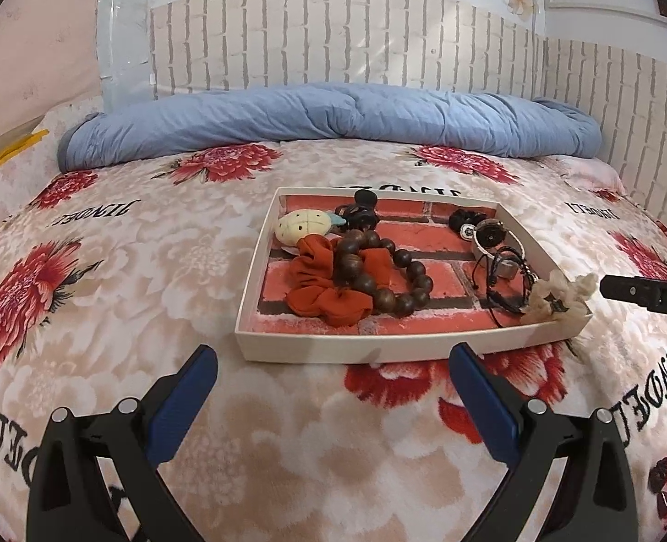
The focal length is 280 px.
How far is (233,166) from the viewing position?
20.96 inches

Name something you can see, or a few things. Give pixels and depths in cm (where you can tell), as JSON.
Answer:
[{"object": "cream scrunchie", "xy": [556, 297], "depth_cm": 16.7}, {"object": "white tray", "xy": [378, 347], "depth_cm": 18.3}, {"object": "wooden bead bracelet", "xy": [380, 274]}, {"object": "rolled blue duvet", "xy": [332, 118], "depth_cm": 66.6}, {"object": "orange scrunchie", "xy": [327, 297], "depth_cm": 21.2}]

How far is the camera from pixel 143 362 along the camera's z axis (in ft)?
0.595

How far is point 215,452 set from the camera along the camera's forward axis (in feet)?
0.460

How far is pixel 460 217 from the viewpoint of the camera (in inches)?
14.18

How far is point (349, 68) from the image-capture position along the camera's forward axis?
0.917 metres

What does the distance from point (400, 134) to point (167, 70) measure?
3.250 ft

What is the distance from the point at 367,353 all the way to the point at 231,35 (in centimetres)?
121.0

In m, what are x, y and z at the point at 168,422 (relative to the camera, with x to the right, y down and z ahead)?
(-0.049, 0.046, 0.065)

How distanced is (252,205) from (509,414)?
0.393m

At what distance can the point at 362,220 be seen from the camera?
12.19 inches

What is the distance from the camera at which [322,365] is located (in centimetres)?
19.9

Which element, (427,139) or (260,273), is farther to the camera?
(427,139)

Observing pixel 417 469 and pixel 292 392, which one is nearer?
pixel 417 469

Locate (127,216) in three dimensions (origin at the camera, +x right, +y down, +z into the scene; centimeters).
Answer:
(-33.9, -8.8, 36.9)

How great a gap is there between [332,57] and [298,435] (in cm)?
119.0

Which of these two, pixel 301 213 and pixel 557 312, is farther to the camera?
pixel 301 213

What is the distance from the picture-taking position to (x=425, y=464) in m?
0.140
